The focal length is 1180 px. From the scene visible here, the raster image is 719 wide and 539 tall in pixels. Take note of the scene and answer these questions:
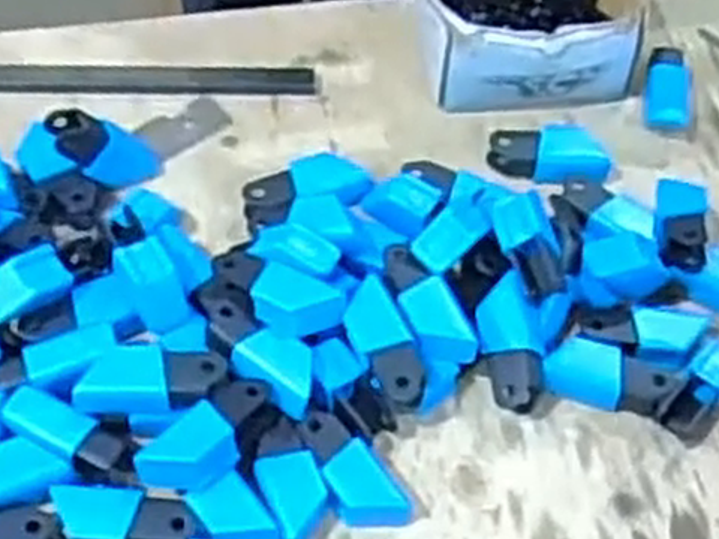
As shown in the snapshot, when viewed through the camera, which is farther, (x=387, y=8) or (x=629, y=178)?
(x=387, y=8)

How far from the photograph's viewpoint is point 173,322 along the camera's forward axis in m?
0.730

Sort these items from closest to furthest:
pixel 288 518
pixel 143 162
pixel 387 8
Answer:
1. pixel 288 518
2. pixel 143 162
3. pixel 387 8

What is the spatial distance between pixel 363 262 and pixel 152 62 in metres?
0.255

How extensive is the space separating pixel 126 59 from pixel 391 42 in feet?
0.670

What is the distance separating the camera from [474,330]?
2.389ft

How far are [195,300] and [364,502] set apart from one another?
0.167m

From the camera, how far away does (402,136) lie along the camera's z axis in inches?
34.59

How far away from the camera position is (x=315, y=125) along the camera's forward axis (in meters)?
0.875

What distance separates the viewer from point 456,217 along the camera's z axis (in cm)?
73.5

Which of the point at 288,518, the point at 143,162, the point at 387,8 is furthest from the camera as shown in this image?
the point at 387,8

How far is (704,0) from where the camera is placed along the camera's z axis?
1010 millimetres

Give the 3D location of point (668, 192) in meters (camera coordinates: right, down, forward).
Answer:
(0.221, -0.055, 0.832)

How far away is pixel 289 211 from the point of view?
767mm

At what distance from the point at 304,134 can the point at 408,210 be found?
11.1cm

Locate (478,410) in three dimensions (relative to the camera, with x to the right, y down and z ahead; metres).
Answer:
(0.075, 0.089, 0.735)

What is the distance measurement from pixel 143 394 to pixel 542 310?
25.3cm

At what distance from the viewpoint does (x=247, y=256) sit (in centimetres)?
74.0

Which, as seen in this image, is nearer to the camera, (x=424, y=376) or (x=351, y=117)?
(x=424, y=376)

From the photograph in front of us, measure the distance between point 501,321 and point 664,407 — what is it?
0.115m

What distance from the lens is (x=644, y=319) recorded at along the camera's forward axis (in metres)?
0.757

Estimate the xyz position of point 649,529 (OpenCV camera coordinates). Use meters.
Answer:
(0.173, 0.155, 0.693)

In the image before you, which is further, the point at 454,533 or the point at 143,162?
the point at 143,162
